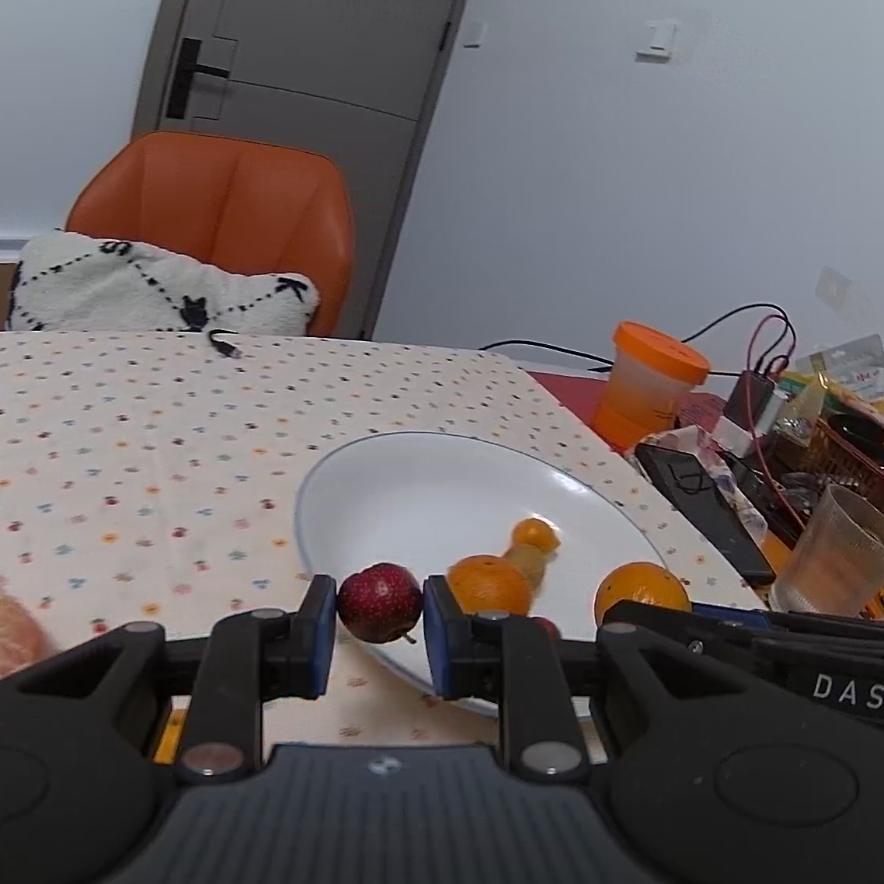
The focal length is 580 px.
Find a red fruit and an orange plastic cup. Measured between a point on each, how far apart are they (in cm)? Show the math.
Red fruit: at (377, 600), depth ≈ 13.9 cm
Orange plastic cup: at (658, 369), depth ≈ 48.1 cm
Gap across the image ≈ 27.5 cm
Depth gap = 48.1 - 13.9 = 34.2 cm
Distance = sqrt(gap across the image^2 + depth gap^2) = sqrt(27.5^2 + 34.2^2) = 43.9 cm
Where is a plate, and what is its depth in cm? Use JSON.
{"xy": [412, 499], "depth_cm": 33.6}
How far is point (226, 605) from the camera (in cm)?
25.2
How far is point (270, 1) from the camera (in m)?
1.226
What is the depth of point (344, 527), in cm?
29.4
